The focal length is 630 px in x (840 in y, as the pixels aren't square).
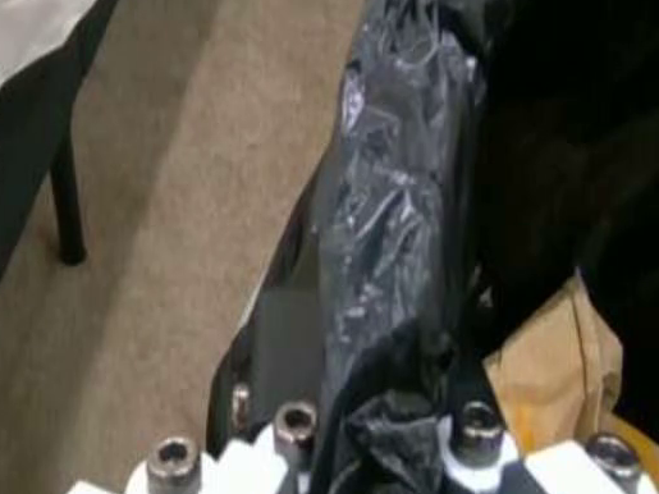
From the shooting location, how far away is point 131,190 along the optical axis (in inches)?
28.09

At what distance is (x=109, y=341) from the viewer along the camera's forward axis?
0.62m

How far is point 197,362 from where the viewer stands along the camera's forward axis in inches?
24.78

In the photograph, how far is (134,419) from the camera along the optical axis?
0.58m

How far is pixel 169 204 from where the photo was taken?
2.350 feet

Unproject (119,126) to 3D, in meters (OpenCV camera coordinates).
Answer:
(-0.258, -0.112, 0.757)

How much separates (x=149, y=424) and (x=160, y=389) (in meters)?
0.03

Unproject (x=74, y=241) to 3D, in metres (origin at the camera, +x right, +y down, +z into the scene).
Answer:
(-0.263, -0.005, 0.631)

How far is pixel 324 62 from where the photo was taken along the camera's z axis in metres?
0.90

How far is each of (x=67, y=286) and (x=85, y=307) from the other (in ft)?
0.09

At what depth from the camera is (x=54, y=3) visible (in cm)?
30.1

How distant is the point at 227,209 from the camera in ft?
2.41

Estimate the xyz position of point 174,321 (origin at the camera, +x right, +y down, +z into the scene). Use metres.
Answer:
(-0.162, 0.058, 0.646)

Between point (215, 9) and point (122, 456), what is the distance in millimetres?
529

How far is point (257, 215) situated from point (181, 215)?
9.0cm

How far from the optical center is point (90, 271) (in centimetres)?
64.8

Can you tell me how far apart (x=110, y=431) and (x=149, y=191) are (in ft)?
0.76
